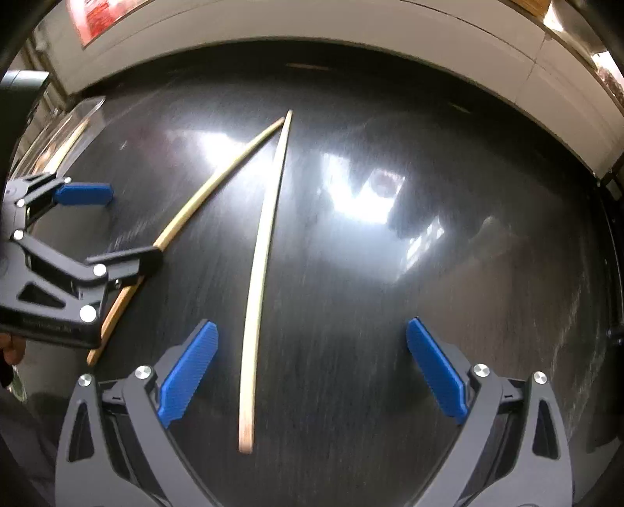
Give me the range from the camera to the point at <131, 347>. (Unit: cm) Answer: Approximately 10.6 cm.
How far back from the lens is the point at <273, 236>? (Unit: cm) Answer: Approximately 13.5 cm.
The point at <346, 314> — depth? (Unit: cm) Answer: Approximately 11.8 cm.
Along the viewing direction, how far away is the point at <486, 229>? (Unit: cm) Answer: Approximately 13.9 cm.
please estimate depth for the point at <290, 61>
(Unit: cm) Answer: Approximately 23.2 cm.
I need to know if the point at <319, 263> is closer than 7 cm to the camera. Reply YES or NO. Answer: NO.
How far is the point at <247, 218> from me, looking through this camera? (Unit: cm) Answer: Approximately 14.0 cm.
